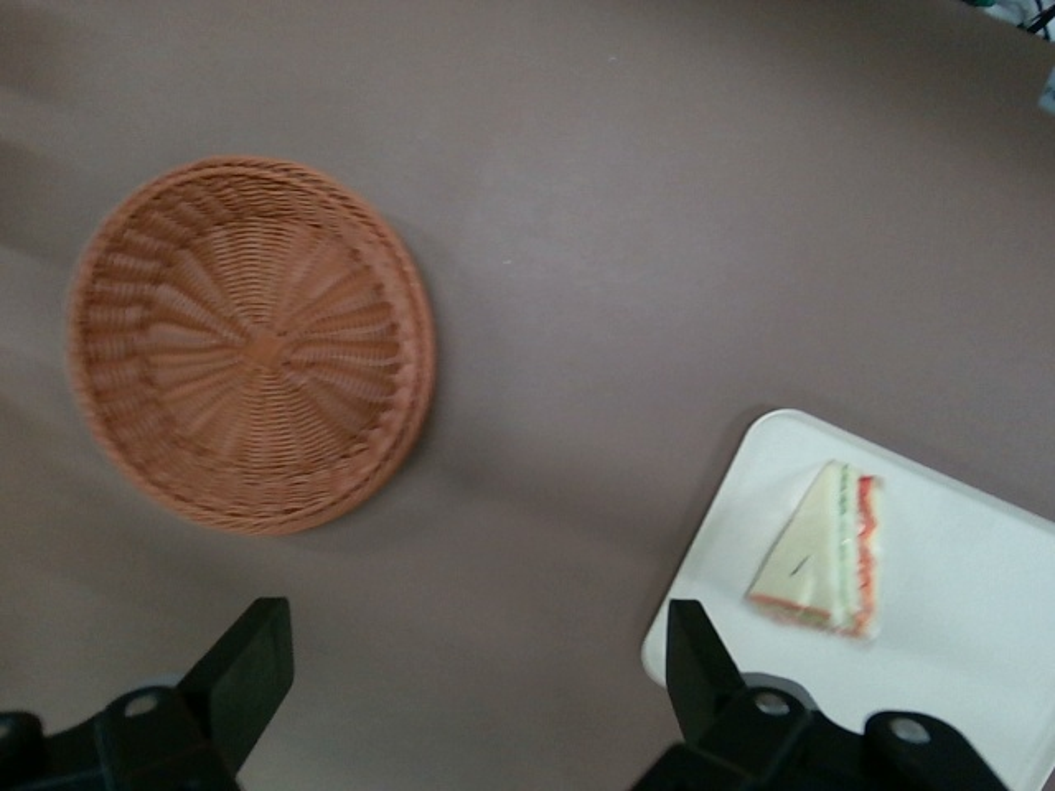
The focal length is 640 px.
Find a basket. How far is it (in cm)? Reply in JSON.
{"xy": [254, 345], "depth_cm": 53.5}
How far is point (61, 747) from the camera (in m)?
0.102
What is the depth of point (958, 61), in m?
0.503
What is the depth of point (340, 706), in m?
0.580
